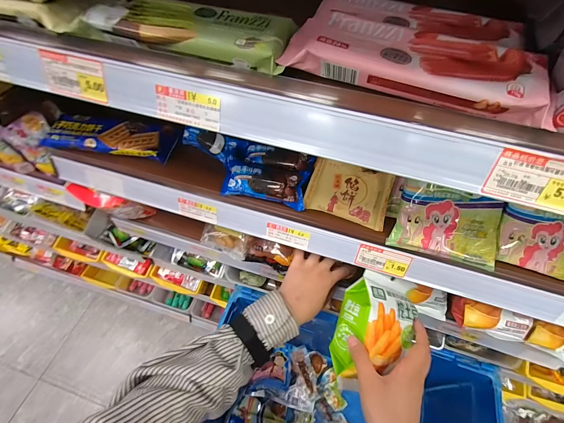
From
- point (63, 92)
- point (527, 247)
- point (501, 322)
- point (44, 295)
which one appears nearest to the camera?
point (63, 92)

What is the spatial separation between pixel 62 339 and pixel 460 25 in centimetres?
165.1

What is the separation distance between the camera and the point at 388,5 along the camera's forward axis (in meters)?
0.27

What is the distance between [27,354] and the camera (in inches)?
48.52

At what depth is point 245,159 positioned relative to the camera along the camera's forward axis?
17.10 inches

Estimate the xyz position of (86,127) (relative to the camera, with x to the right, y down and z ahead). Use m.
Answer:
(-0.309, -0.134, 0.464)

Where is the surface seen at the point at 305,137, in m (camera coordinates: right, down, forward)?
(0.024, -0.075, 0.284)

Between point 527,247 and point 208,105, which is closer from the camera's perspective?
point 208,105

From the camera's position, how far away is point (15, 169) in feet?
1.87

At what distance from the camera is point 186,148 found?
19.00 inches

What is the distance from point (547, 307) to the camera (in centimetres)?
35.7

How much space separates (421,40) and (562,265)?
0.33m

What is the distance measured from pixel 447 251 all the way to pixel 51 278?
1.65 m

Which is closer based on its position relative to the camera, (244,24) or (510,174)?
(510,174)

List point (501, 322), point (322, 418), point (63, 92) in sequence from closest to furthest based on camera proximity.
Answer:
point (63, 92) → point (501, 322) → point (322, 418)

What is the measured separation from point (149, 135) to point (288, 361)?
66.0 cm

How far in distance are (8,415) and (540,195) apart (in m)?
1.72

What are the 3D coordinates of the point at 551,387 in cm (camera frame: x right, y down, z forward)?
(53.6, 34.8, 54.5)

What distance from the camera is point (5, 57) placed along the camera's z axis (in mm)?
292

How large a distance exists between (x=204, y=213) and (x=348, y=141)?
25.3 cm

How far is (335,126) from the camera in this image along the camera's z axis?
0.27m

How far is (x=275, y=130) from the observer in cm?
27.8

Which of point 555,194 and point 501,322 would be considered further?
point 501,322
